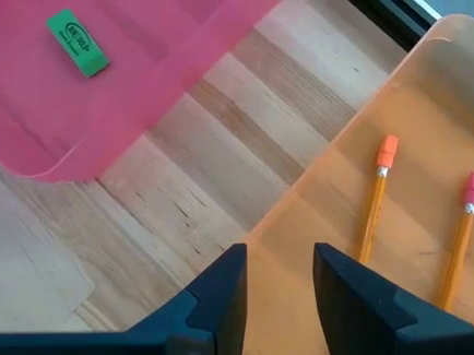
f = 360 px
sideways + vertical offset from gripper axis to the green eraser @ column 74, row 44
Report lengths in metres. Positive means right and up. (-0.135, 0.070)
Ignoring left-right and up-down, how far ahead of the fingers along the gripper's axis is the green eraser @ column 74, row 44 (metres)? 0.173
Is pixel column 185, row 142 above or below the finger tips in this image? above
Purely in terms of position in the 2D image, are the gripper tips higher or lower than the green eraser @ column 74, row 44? lower
